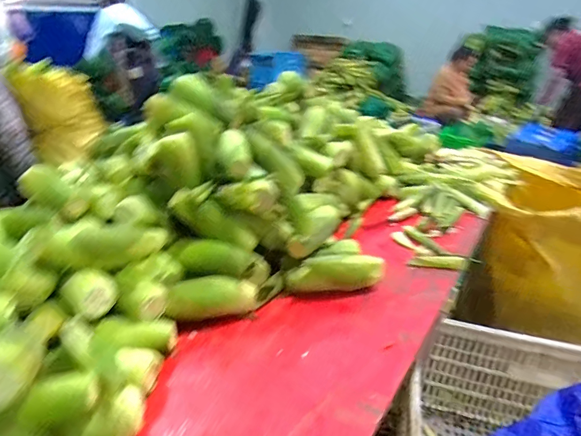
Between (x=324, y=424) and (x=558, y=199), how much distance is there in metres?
1.21

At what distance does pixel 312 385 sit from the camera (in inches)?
25.59

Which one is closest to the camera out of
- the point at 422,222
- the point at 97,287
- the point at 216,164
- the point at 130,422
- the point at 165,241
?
the point at 130,422

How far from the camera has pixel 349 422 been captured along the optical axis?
57.9cm

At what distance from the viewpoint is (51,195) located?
0.78 meters

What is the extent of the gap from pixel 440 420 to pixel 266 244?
2.244 ft

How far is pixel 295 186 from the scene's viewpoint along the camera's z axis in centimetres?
97.8

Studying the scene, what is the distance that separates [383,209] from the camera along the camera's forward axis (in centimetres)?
119.9

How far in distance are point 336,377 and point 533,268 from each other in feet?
2.82

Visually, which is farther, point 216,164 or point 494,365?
point 494,365

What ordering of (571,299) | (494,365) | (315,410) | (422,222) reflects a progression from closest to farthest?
(315,410), (494,365), (422,222), (571,299)

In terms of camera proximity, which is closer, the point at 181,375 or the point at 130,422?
the point at 130,422

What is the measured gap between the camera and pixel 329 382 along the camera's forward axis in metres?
0.66

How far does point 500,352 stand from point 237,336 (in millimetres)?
640

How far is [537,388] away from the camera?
956 millimetres

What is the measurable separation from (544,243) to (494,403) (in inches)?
18.29

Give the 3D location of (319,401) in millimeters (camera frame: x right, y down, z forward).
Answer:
(45, 287, 620)

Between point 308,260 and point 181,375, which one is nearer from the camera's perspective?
point 181,375

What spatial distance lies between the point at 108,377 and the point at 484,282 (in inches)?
45.68

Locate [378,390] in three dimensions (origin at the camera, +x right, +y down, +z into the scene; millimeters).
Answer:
(141, 275, 633)

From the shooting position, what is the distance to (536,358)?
913mm

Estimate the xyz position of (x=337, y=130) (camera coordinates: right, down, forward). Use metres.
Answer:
(0.142, -0.263, 1.198)

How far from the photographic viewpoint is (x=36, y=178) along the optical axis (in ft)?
2.59
